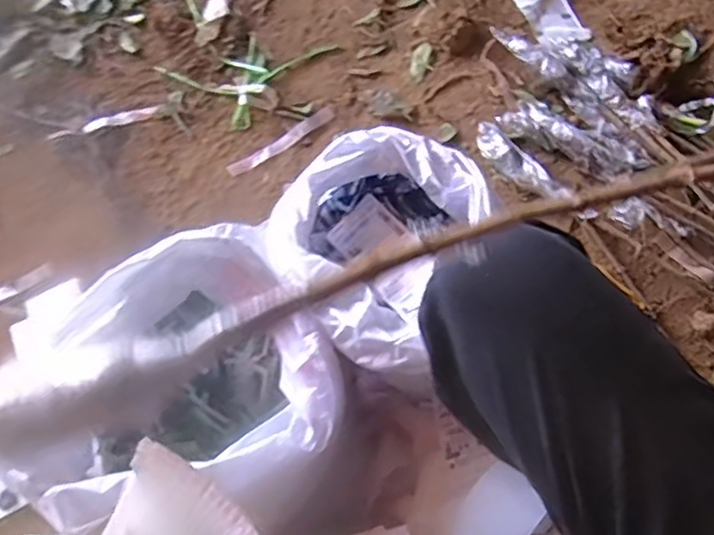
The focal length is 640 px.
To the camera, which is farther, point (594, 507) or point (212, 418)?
point (212, 418)

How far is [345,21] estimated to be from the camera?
1.061 m

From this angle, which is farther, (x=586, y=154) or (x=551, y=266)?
(x=586, y=154)

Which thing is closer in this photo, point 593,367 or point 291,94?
point 593,367

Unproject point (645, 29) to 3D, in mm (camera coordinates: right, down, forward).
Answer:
(454, -378, 920)

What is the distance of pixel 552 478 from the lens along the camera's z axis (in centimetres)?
47.3

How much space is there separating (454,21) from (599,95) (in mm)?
270

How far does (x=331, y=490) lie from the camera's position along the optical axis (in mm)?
759

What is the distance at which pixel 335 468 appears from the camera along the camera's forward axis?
776 mm

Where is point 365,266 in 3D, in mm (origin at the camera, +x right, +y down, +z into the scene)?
(8, -1, 348)

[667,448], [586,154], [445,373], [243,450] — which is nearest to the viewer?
[667,448]

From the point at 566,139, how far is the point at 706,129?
206 mm

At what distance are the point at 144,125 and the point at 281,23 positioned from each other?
0.264m

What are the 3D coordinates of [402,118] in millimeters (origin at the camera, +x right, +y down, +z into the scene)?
(75, -228, 974)

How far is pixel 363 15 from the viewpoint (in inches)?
41.44

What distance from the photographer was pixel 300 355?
67.9 centimetres

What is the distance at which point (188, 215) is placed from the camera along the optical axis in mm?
999

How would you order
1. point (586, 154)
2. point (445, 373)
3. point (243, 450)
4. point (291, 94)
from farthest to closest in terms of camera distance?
point (291, 94) → point (586, 154) → point (243, 450) → point (445, 373)

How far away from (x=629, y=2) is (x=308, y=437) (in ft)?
2.656

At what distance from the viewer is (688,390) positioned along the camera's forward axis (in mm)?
463

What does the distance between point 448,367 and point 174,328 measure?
0.400 m

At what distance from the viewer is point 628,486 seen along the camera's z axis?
44.7cm

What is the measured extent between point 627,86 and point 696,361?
0.408 metres
